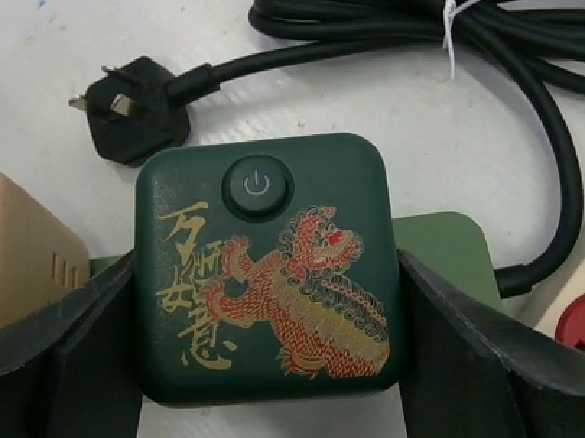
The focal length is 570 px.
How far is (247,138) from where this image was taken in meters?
0.224

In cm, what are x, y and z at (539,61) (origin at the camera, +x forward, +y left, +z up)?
(20.8, -9.1, 5.8)

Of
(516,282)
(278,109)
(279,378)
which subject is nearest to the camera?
(279,378)

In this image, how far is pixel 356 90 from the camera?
0.224 m

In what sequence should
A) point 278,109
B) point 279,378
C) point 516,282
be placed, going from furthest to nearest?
point 278,109 > point 516,282 > point 279,378

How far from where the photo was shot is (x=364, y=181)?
0.122 m

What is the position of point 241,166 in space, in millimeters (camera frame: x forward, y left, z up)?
(120, 11, 11)

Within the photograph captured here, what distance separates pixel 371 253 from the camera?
0.119m

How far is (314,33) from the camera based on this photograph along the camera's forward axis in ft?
0.677

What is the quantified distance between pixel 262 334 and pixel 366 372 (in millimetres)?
22

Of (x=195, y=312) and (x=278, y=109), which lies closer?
(x=195, y=312)

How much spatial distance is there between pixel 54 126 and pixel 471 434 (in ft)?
0.680

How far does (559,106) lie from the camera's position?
21.4 centimetres

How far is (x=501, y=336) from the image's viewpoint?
90 mm

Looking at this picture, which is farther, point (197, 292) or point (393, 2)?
point (393, 2)

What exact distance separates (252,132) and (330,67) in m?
0.041

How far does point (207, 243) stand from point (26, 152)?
151 mm

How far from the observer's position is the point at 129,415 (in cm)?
12.1

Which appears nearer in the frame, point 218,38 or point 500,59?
point 500,59

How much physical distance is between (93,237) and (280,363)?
0.134 metres

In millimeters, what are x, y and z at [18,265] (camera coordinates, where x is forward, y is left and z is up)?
(142, 70, -12)

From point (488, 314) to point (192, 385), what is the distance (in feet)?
0.190

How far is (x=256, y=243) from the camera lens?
11.8 cm
